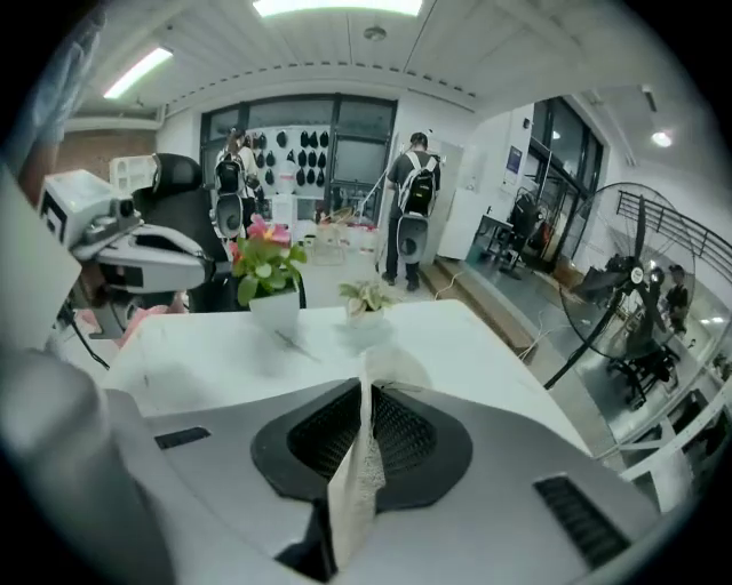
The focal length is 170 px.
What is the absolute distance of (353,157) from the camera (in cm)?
236.0

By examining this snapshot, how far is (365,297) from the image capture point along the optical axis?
234mm

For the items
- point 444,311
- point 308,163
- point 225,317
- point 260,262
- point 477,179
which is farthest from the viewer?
point 308,163

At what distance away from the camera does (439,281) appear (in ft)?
6.890

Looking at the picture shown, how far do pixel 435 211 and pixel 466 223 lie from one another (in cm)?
50.8

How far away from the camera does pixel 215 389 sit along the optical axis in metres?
0.150

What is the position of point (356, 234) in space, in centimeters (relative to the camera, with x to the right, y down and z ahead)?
(-15.9, -89.8, 243.0)

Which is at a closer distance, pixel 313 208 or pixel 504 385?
pixel 504 385

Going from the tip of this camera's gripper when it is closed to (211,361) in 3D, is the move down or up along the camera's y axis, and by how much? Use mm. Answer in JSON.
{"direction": "down", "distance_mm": 34}

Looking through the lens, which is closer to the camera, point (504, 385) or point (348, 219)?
point (504, 385)

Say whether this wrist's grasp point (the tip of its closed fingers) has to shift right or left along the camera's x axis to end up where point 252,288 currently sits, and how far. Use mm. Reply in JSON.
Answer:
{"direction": "left", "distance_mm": 127}

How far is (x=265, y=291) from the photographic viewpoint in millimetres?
206

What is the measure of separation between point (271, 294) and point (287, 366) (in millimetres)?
95

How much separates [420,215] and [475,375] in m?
1.609

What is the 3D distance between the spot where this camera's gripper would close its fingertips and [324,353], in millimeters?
136

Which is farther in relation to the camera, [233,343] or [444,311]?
[444,311]

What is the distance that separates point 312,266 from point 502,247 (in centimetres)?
328.6

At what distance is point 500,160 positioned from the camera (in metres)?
1.989

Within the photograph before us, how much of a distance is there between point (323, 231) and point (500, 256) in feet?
10.461

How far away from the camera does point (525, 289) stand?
196.3 centimetres

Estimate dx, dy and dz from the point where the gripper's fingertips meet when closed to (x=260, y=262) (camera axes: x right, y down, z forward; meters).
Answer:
(-0.117, -0.093, 0.074)

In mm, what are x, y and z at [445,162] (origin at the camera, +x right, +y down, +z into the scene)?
(1026, -1755, 1821)

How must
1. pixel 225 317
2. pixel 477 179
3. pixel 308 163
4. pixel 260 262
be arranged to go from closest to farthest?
1. pixel 260 262
2. pixel 225 317
3. pixel 477 179
4. pixel 308 163

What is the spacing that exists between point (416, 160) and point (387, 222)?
1.024 meters

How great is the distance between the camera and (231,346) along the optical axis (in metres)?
0.204

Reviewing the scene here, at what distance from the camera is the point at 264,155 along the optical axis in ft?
7.167

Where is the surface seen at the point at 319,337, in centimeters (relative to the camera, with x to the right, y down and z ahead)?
(-7.1, 6.2, 25.1)
